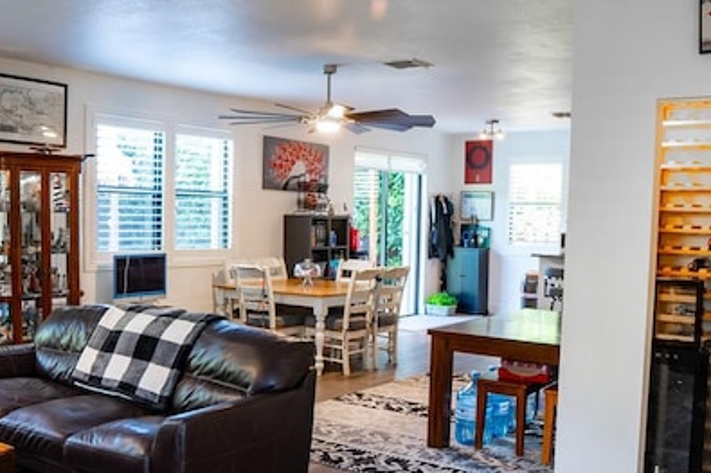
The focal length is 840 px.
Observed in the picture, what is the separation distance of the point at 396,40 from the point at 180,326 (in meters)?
2.39

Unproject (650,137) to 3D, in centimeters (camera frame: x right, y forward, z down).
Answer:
(128, 369, -43)

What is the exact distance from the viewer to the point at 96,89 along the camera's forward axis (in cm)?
711

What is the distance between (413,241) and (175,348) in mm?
7542

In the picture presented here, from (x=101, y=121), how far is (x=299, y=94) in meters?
1.81

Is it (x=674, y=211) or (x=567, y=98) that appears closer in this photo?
(x=674, y=211)

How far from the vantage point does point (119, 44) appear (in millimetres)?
5716

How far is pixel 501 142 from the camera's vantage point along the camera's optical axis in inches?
446

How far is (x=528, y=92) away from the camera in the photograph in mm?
7544

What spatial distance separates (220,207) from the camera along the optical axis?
827cm

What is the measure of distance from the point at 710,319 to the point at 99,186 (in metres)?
5.04

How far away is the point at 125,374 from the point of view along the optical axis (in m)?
4.04

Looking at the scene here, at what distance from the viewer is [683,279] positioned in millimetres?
4101

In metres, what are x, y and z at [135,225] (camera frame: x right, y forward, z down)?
(-1.96, 7.51, -0.09)

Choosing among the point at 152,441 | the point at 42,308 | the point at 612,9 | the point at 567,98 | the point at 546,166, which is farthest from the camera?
the point at 546,166

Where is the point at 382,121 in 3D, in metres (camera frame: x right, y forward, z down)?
(0.20, 6.32, -0.85)

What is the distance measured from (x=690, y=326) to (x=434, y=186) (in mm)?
7560

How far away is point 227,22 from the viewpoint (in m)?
4.99

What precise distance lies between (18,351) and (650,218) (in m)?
3.34

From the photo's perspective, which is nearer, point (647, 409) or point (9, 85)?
point (647, 409)

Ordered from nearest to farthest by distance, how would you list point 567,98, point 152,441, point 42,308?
point 152,441
point 42,308
point 567,98

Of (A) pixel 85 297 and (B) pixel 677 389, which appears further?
(A) pixel 85 297

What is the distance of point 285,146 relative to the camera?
8.94 metres
